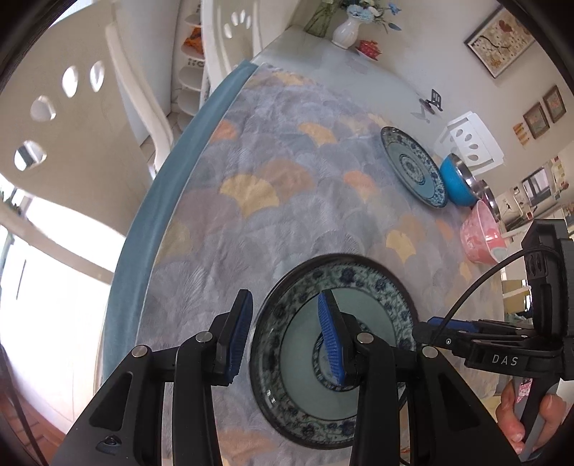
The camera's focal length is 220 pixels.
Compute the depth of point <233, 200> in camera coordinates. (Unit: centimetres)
19.5 cm.
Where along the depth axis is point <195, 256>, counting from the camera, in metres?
0.165 m.
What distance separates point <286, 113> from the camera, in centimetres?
27.0 cm.
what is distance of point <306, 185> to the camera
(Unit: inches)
9.1 in.
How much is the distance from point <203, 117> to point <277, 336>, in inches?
9.5 in.
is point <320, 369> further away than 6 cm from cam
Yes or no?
Yes.
